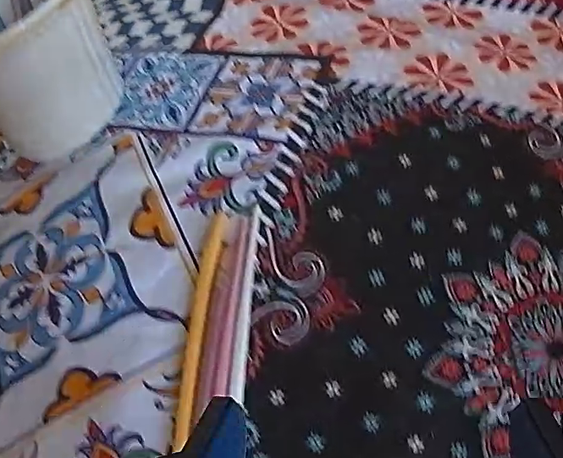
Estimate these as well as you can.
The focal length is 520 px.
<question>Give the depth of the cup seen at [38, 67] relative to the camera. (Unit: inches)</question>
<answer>About 9.7 inches from the camera.</answer>
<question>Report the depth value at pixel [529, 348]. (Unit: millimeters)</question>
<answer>Pixel [529, 348] sits about 192 millimeters away.</answer>
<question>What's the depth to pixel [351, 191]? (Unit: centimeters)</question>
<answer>About 24.8 centimeters from the camera.</answer>
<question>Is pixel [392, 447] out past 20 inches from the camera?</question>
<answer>No.</answer>
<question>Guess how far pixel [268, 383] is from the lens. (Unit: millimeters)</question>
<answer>About 204 millimeters.</answer>
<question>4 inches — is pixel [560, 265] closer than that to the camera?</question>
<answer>No.</answer>
